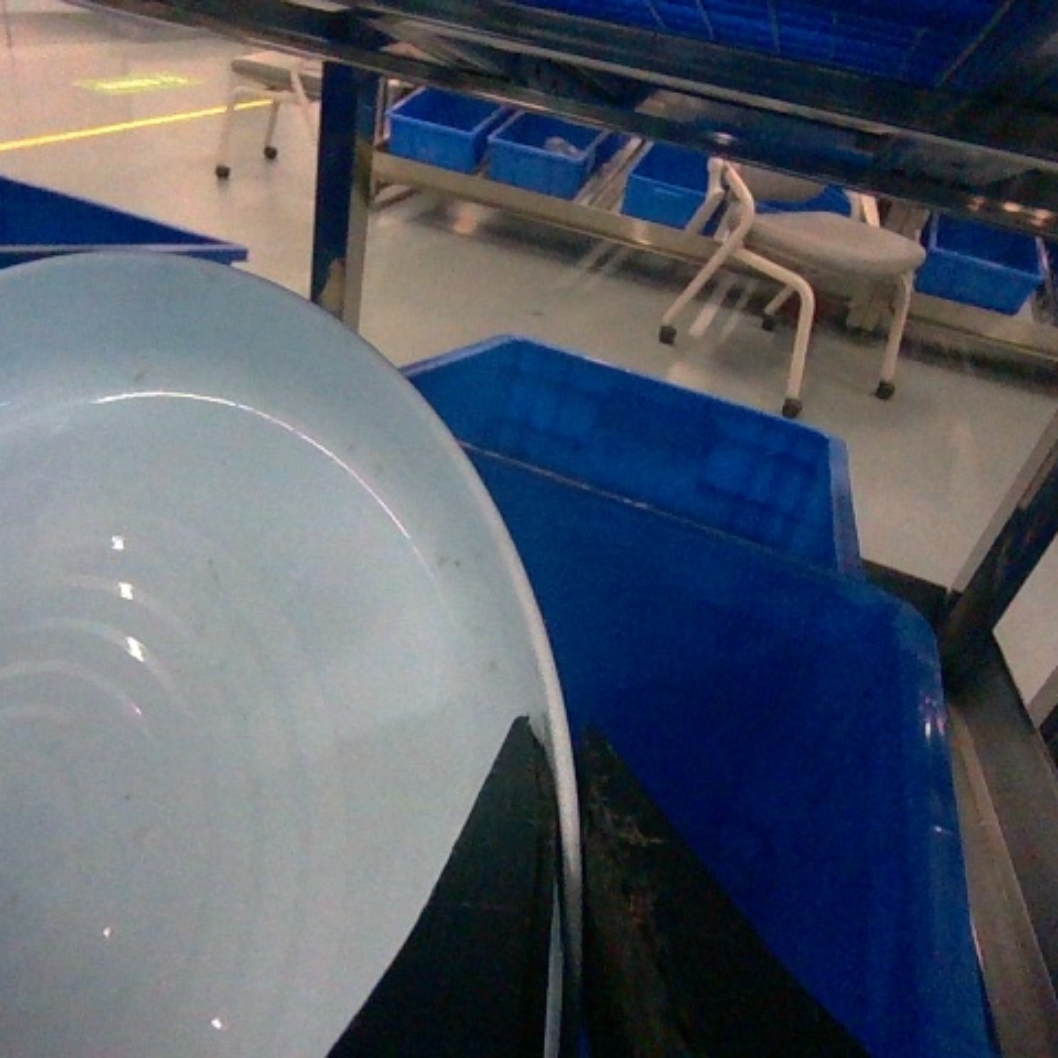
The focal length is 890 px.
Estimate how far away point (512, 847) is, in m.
0.08
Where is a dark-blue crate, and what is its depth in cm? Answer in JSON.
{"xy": [717, 463], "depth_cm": 83.0}
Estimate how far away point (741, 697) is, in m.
0.42
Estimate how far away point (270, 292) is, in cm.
11.6
